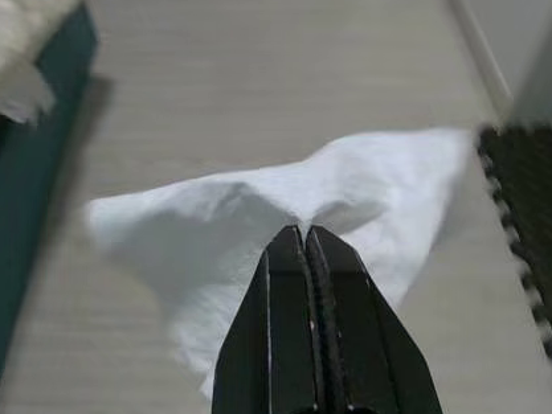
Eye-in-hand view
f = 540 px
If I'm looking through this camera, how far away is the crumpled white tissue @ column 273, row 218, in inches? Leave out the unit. 4.7
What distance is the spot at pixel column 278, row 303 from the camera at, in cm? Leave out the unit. 8.3
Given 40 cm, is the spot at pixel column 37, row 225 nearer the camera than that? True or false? False.
